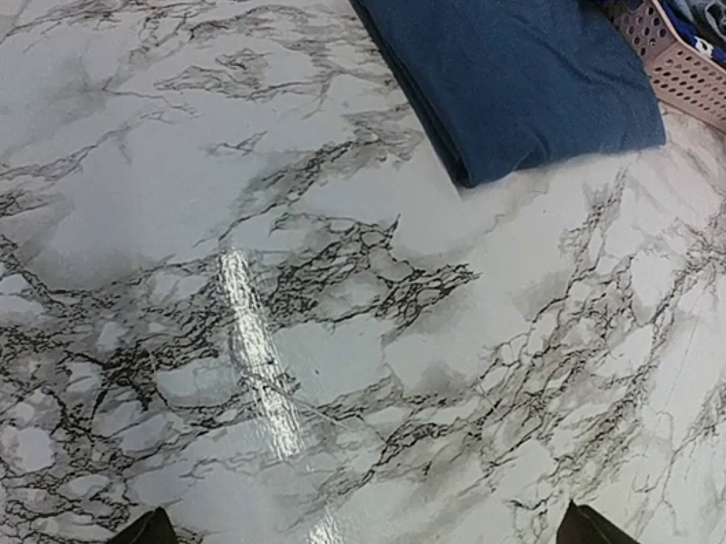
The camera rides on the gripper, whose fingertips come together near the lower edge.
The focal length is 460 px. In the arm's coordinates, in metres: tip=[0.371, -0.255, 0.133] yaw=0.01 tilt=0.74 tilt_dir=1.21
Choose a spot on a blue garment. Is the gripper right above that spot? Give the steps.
Blue garment: pixel (514, 72)
Going straight down, the gripper lands at: (285, 477)
Error right in the image ≈ 0.149 m
Error up in the image ≈ 0.260 m
Image right, in the arm's axes = (cos(yaw), sin(yaw)) = (cos(0.01), sin(0.01)) = (1.000, 0.010)
Image up, in the arm's axes = (-sin(yaw), cos(yaw)) = (-0.010, 1.000)
Move = error right × image right + error up × image up = 0.149 × (1.000, 0.010) + 0.260 × (-0.010, 1.000) = (0.146, 0.261) m
New position = tip + move = (0.371, -0.255) + (0.146, 0.261) = (0.517, 0.006) m
Length of the move = √(0.146² + 0.261²) = 0.299 m
Lined up (within 0.02 m)? 0.299 ≥ 0.02, so no
